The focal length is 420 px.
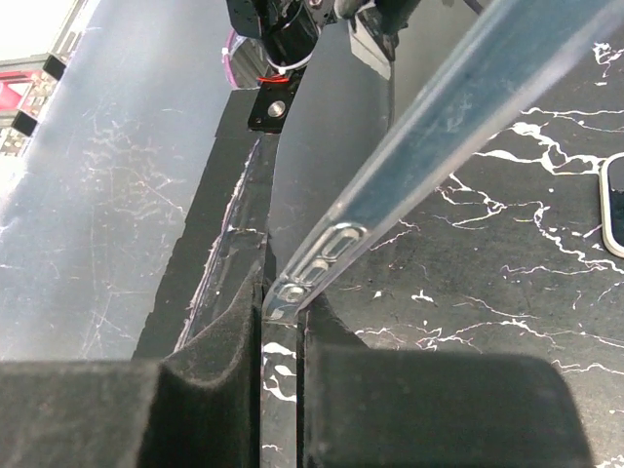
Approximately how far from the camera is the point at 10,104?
704 mm

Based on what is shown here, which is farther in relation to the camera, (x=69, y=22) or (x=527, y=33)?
(x=69, y=22)

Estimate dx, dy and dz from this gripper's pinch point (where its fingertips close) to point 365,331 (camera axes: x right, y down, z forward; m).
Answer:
(0.051, 0.058, 0.182)

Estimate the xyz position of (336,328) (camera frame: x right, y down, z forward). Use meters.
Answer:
(0.006, 0.022, 0.097)

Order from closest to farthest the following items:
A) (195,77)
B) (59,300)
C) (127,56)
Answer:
1. (59,300)
2. (195,77)
3. (127,56)

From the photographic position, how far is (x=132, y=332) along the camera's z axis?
0.422 m

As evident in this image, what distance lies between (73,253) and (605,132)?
0.552 meters

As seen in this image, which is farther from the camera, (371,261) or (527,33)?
(371,261)

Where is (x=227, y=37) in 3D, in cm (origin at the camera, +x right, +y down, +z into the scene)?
(-10.9, -25.3, 54.4)

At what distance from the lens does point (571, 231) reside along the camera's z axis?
30.0cm

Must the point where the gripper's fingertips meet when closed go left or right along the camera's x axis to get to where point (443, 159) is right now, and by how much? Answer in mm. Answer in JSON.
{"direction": "right", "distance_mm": 29}

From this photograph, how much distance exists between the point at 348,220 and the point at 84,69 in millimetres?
739

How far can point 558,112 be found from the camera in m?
0.336

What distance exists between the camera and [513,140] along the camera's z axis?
0.341 metres

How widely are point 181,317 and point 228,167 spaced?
0.539 feet

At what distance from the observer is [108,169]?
21.30 inches

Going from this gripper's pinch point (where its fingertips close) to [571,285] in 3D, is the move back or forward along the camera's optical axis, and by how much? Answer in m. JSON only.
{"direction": "forward", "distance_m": 0.138}

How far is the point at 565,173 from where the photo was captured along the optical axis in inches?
12.45

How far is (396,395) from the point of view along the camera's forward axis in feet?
0.106

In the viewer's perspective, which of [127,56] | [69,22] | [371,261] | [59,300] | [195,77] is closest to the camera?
[371,261]

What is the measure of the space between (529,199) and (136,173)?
430 millimetres

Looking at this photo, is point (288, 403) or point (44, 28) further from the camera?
point (44, 28)

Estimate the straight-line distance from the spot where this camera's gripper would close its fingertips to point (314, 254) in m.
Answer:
0.061

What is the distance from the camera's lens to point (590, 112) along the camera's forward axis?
1.069 ft

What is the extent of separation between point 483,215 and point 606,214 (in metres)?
0.080

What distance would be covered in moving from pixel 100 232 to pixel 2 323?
17.2cm

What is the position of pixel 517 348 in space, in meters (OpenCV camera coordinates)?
(0.139, 0.078, 0.286)
